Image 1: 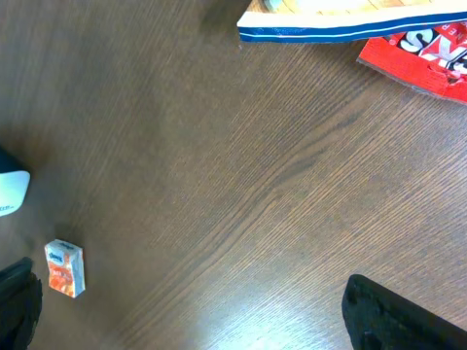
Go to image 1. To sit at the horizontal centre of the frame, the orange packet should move right.
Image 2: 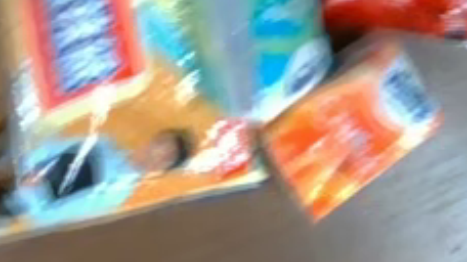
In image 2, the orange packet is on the right.
